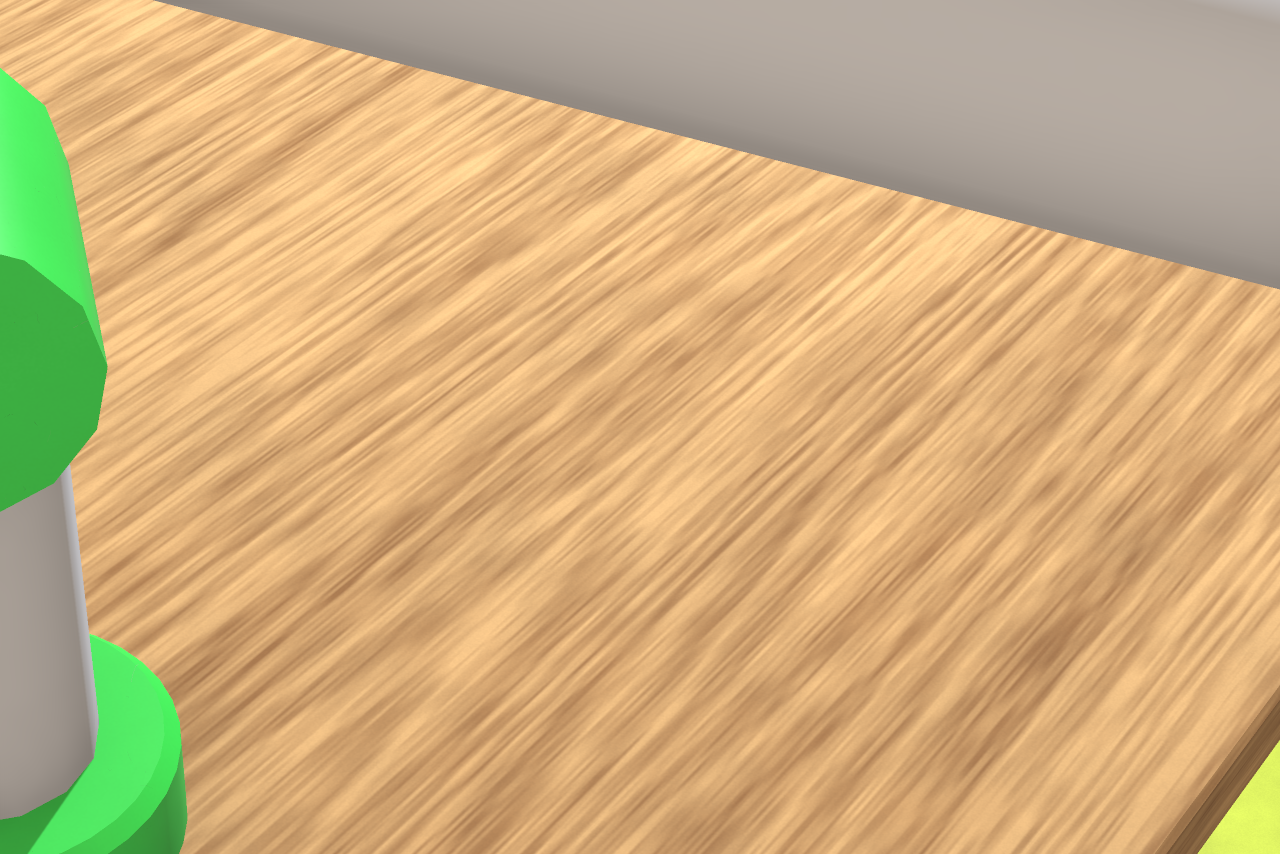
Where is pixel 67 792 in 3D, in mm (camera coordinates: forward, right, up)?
(653, -142, -91)

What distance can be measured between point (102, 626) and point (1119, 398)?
0.335 metres

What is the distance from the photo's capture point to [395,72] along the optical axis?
100.1 cm

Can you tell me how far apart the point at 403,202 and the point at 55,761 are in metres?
0.334

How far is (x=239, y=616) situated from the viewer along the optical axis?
75.8cm

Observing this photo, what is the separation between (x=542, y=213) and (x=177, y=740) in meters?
0.311

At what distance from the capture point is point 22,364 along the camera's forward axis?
55.0cm

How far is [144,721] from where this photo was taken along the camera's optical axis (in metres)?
0.674

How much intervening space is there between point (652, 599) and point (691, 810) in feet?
0.278

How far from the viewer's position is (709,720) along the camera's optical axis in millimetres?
733

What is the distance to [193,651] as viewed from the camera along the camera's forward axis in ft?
2.446

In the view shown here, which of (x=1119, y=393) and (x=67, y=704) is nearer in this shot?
(x=67, y=704)

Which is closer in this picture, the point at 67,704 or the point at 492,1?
the point at 492,1

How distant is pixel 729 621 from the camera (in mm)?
766

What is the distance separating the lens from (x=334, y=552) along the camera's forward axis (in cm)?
78.2

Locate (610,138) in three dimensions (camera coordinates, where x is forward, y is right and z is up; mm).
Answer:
(971, -11, 106)

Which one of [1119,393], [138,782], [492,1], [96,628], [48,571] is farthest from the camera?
[1119,393]

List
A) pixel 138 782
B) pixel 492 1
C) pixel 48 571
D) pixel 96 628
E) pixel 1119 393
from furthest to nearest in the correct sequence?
pixel 1119 393, pixel 96 628, pixel 138 782, pixel 48 571, pixel 492 1

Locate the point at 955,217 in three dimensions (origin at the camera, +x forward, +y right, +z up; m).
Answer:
(0.940, 0.113, 0.075)

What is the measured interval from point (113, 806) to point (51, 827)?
16 mm

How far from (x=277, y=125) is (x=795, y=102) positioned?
54.6cm

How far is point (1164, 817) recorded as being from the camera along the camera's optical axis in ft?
2.336
